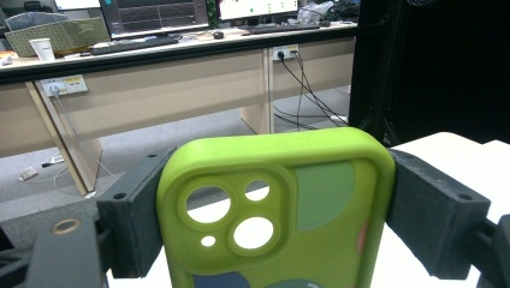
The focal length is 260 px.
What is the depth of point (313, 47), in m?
1.65
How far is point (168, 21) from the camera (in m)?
1.66
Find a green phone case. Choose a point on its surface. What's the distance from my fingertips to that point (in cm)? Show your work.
Where the fingertips would meet: pixel (276, 161), depth ≈ 11.4 cm
Green phone case: pixel (325, 169), depth ≈ 8.2 cm
Ahead = object depth - fingertip depth = 8.2 - 11.4 = -3.2 cm
Right of the fingertips ≈ 1.3 cm
Down from the fingertips ≈ 0.1 cm
Total distance = sqrt(ahead^2 + right^2 + down^2) = sqrt((-3.2)^2 + 1.3^2 + 0.1^2) = 3.5 cm
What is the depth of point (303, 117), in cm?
216.7
